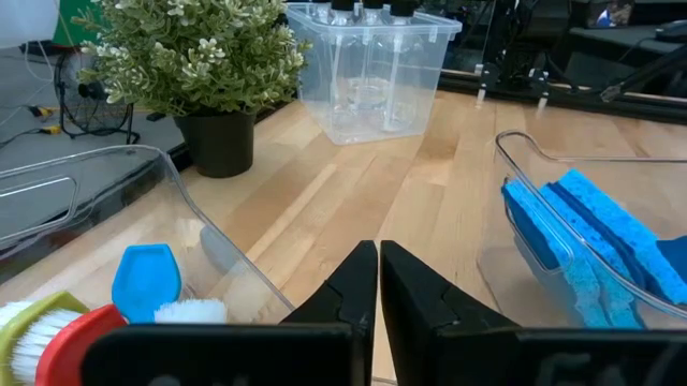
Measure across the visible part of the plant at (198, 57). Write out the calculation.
Physical span ≈ 17.5 cm
Endpoints: (98, 57), (303, 57)
Apparent span = 303 - 98 = 205 px
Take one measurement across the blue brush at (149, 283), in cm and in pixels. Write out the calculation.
Physical span ≈ 4.0 cm
Endpoints: (113, 283), (180, 283)
Apparent span = 180 - 113 = 67 px
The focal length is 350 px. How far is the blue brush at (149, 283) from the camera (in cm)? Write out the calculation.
Depth = focal length * physical span / apparent span = 350 * 4.0 / 67 = 20.9 cm
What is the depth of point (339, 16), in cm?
46.1
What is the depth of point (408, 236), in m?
0.321
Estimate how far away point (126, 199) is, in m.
0.340
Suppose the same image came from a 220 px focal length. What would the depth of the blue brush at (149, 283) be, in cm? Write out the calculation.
Depth = focal length * physical span / apparent span = 220 * 4.0 / 67 = 13.1 cm
